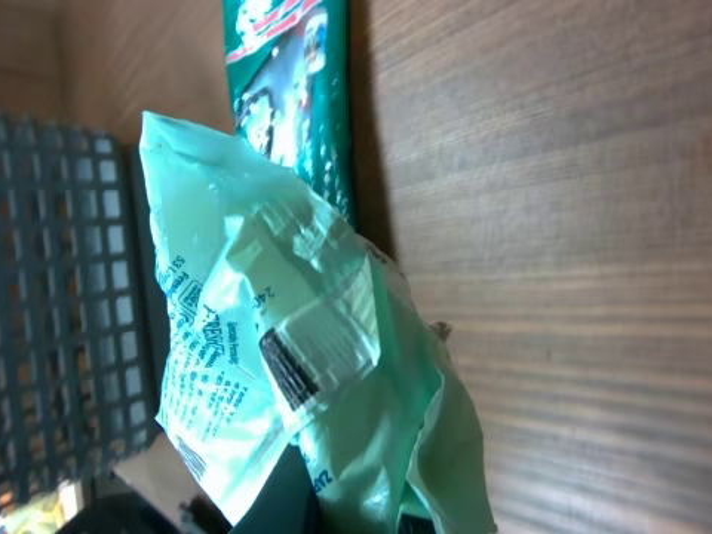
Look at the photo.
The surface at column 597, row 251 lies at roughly 18.4cm from the camera.
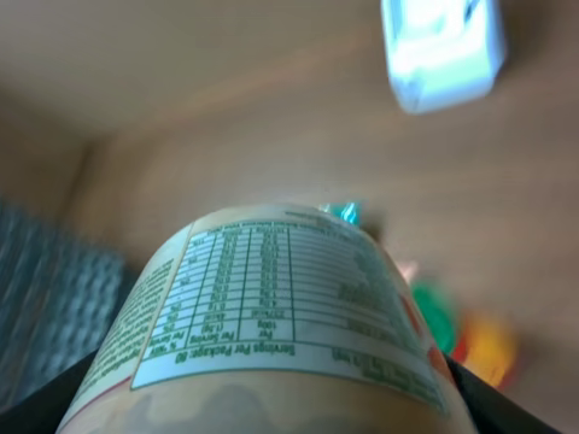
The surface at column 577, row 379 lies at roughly 26.8cm from the camera.
